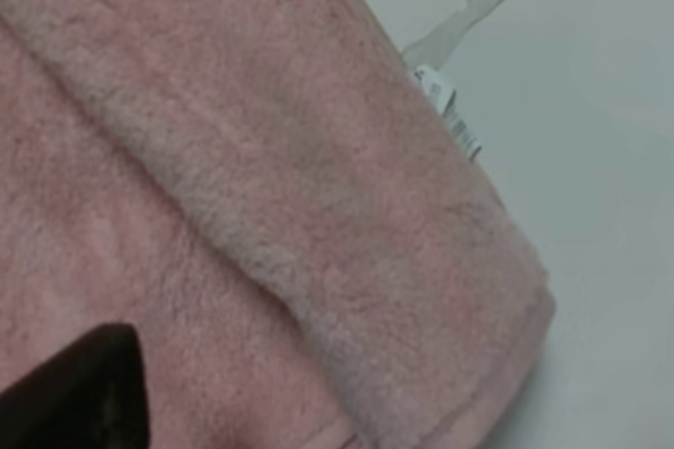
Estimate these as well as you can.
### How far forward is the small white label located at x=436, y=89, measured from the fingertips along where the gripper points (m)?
Looks like 0.098 m.

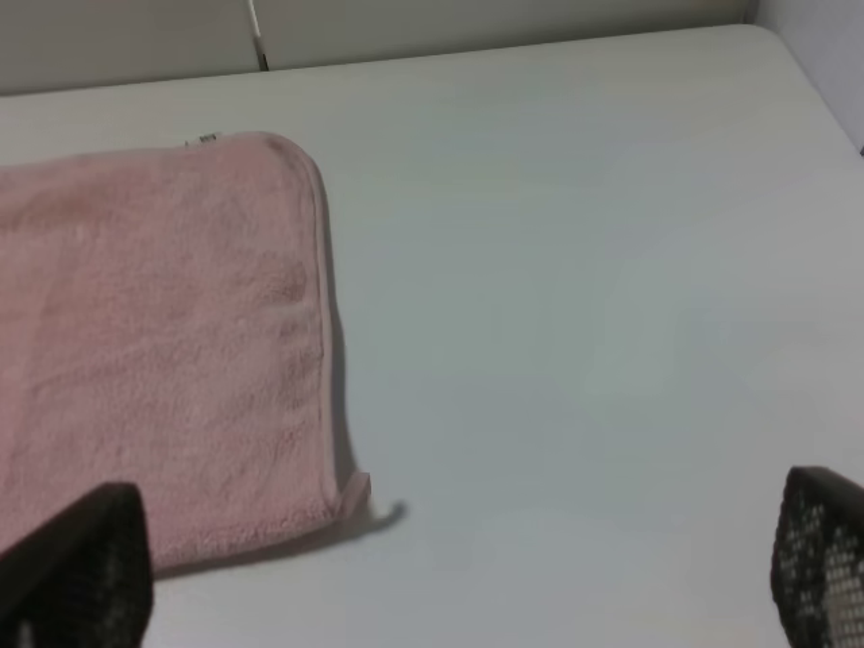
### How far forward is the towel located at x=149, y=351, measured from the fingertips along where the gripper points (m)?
Looks like 0.315 m.

